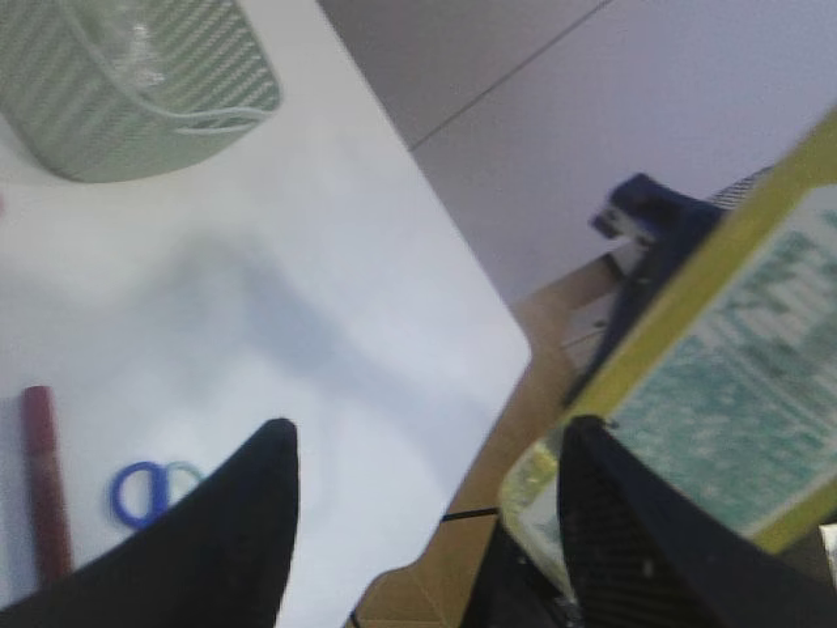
(1) How far to the side of the end effector does the pale green basket at 94,127 lie? Reply in plain English.
Solution: Around 18.2 centimeters left.
(2) How far in the gripper's pointing direction does the pale green basket at 94,127 lie beyond the fingertips? Reply in plain English.
Solution: About 26.2 centimeters, forward only.
(3) What's the image-vertical offset of the pale green basket at 94,127 from the gripper's line in the wrist camera? Reply in plain English.
Solution: Estimate: 3.0 centimeters up.
